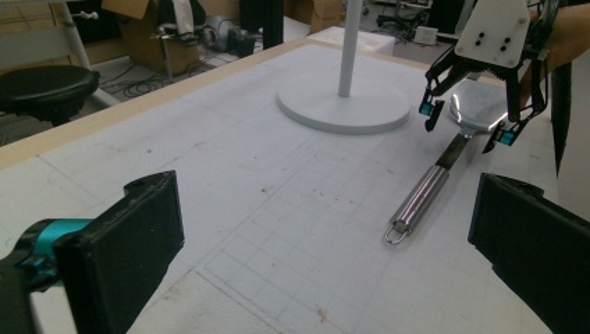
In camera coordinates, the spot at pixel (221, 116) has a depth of 436 millimetres.
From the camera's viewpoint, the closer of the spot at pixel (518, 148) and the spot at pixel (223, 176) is the spot at pixel (223, 176).
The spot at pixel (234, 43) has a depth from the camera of 2470 millimetres.
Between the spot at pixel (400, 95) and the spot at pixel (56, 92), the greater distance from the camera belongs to the spot at pixel (56, 92).
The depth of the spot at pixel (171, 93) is 490 millimetres.
